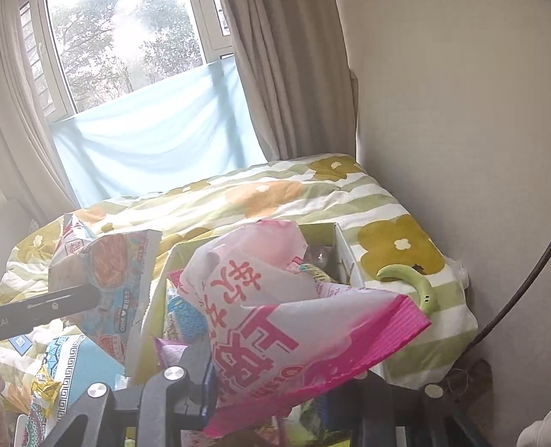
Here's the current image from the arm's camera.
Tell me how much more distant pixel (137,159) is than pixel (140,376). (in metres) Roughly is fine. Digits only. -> 1.1
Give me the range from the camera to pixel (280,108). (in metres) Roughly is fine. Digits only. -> 1.2
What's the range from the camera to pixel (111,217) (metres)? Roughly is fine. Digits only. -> 1.0
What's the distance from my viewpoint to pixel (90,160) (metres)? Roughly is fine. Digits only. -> 1.3
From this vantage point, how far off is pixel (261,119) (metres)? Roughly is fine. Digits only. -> 1.2
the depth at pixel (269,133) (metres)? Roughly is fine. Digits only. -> 1.3
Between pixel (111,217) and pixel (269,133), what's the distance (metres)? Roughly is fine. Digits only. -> 0.9
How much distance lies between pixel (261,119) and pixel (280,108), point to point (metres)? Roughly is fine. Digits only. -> 0.1
